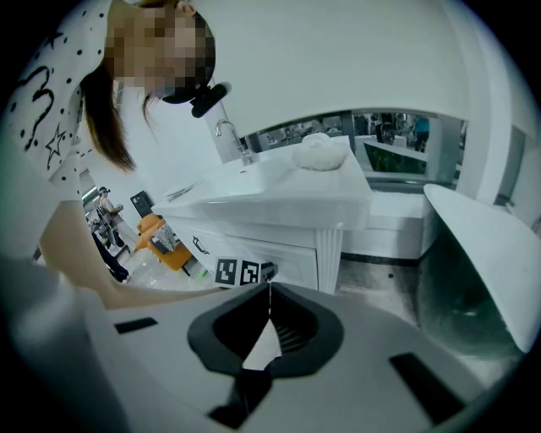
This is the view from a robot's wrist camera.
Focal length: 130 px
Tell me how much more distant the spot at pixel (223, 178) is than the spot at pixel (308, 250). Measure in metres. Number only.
0.453
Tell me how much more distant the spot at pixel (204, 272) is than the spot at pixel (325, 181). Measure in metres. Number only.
0.868
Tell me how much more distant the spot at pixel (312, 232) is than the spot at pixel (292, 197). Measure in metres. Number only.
0.062
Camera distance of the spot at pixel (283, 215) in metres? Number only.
0.185
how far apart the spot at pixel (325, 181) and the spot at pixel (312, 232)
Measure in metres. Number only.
0.096
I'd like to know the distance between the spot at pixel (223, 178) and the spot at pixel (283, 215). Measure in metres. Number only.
0.653
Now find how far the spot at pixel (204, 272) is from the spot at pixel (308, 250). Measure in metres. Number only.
1.189
